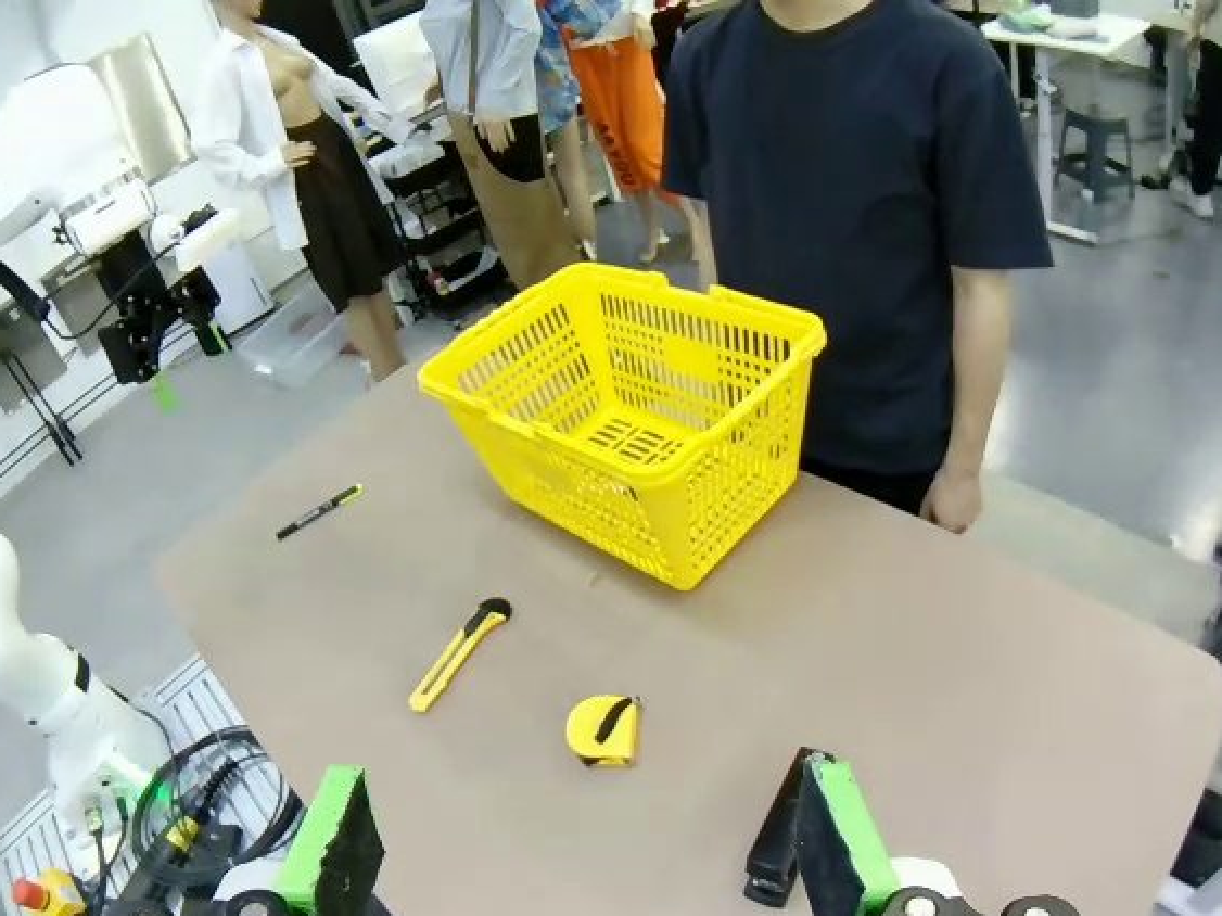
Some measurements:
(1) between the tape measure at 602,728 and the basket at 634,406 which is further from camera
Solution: the basket
